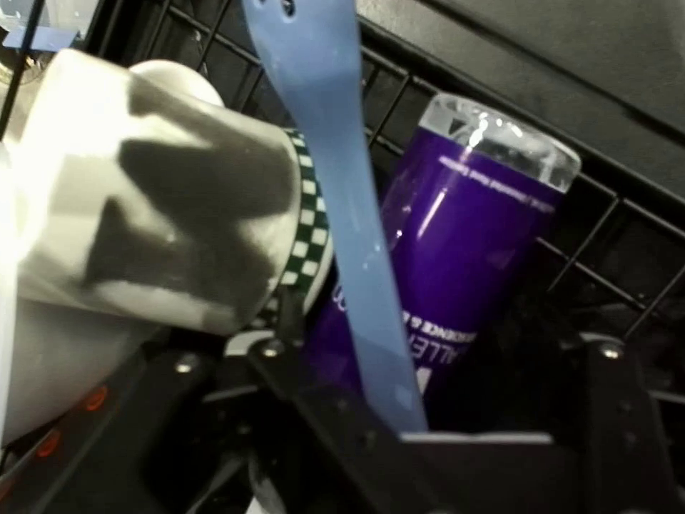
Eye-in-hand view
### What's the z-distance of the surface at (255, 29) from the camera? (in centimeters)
12.4cm.

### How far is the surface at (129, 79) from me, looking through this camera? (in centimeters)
14.5cm.

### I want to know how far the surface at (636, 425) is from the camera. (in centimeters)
9.3cm.

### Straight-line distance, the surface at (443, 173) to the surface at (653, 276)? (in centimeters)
9.6cm.

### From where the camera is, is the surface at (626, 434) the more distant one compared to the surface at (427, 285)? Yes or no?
No.

